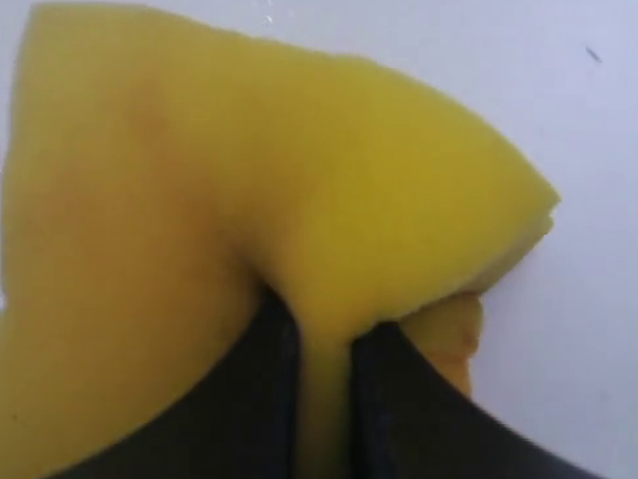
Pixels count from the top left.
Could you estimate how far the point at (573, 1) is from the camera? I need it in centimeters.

15.5 centimeters.

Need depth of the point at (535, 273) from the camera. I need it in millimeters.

154 millimeters.

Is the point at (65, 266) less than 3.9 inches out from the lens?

No.

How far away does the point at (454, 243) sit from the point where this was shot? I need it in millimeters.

132 millimeters.

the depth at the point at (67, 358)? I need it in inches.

5.7 inches.

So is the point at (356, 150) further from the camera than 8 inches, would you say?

No.

